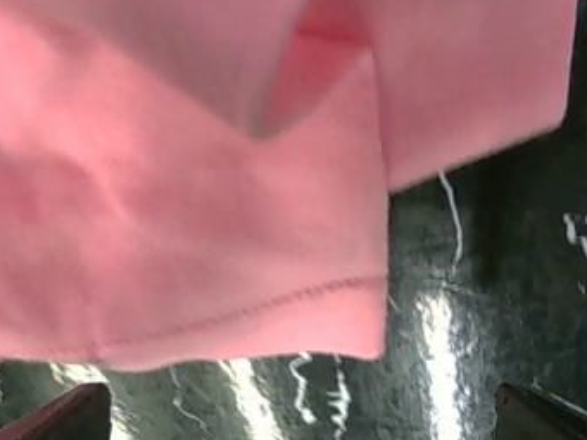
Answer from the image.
I need to move sideways to line up with the pink cloth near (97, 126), and the move is 3.6 centimetres left.
The gripper's remaining advance to be level with the pink cloth is 2.5 centimetres.
